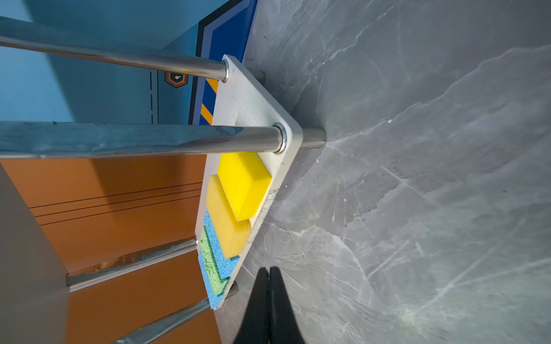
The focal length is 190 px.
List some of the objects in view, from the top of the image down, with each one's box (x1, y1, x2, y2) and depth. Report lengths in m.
1. yellow sponge: [218, 153, 272, 221], 0.214 m
2. yellow sponge: [206, 175, 251, 259], 0.263 m
3. blue sponge: [204, 211, 239, 280], 0.326 m
4. green sponge: [200, 226, 229, 295], 0.360 m
5. blue sponge: [198, 250, 224, 309], 0.412 m

